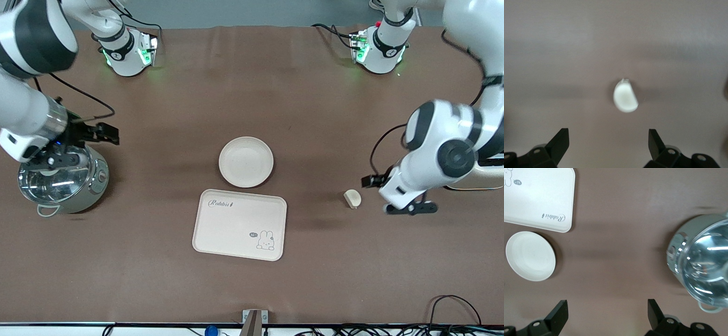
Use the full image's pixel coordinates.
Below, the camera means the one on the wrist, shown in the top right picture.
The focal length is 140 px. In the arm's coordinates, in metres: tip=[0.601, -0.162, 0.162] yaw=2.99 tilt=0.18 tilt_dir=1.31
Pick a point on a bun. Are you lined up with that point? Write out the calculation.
Bun: at (625, 96)
Where the gripper would land: (613, 99)
Error right in the image ≈ 0.026 m
Error up in the image ≈ 0.007 m
Image right, in the arm's axes = (cos(yaw), sin(yaw)) = (cos(2.99), sin(2.99)) = (-0.989, 0.151)
Image up, in the arm's axes = (-sin(yaw), cos(yaw)) = (-0.151, -0.989)
Move = error right × image right + error up × image up = 0.026 × (-0.989, 0.151) + 0.007 × (-0.151, -0.989) = (-0.027, -0.003) m
New position = tip + move = (0.601, -0.162) + (-0.027, -0.003) = (0.574, -0.165) m
Length of the move = √((-0.027)² + (-0.003)²) = 0.027 m
Lined up (within 0.02 m)? 0.027 ≥ 0.02, so no
